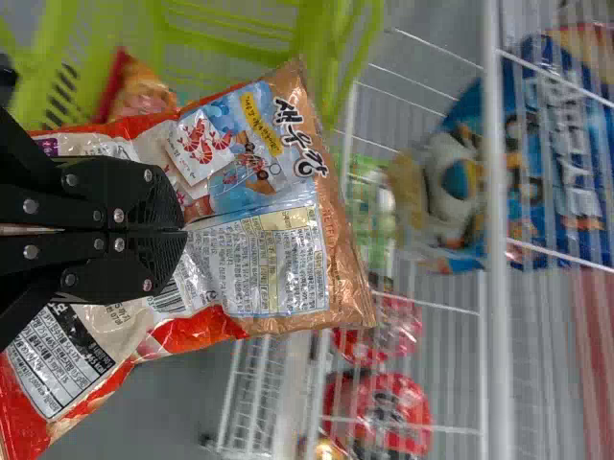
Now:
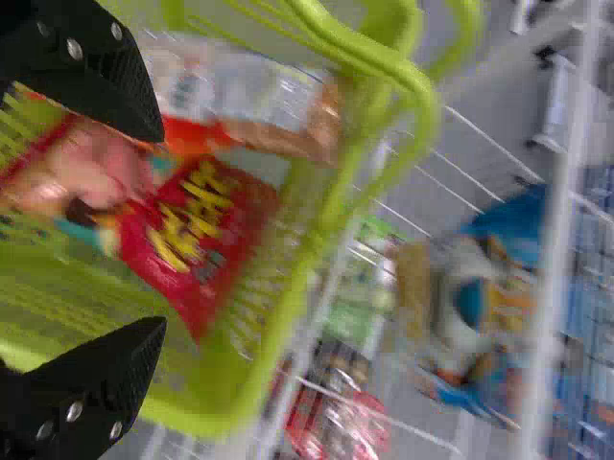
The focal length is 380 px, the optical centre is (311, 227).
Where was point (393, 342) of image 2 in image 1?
[404, 237]
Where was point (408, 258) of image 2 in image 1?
[398, 166]
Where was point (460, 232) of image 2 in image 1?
[434, 131]
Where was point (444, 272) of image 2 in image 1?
[429, 165]
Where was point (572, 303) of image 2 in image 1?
[531, 152]
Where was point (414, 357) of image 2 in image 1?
[424, 241]
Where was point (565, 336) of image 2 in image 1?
[531, 178]
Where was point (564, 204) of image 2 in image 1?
[491, 58]
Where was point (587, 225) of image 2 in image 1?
[528, 88]
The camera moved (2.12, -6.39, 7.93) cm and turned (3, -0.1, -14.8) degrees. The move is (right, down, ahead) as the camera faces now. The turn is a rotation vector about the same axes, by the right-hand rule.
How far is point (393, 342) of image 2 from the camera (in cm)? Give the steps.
In image 1: (404, 237)
Lens distortion: small
Corrected for the turn = (404, 237) rotated by (-3, 0.1, 14.8) degrees = (397, 280)
Shift in y = 280 - 342 = -62 px
Pixels from centre = 280 - 227 = 53 px
Depth = (focal length × move down - pixels from centre × move ahead) / shift = (380 × (-6.39) - 53 × 7.93) / (-62) = (-2428.2 - 420.29) / (-62) = -2848.49 / (-62) = 45.9 cm
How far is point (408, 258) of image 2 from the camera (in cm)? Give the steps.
In image 1: (398, 166)
Lens distortion: small
Corrected for the turn = (398, 166) rotated by (-3, 0.1, 14.8) degrees = (408, 210)
Shift in y = 210 - 258 = -48 px
Pixels from centre = 210 - 227 = -17 px
Depth = (focal length × move down - pixels from centre × move ahead) / shift = (380 × (-6.39) - (-17) × 7.93) / (-48) = (-2428.2 - (-134.81)) / (-48) = -2293.39 / (-48) = 47.8 cm
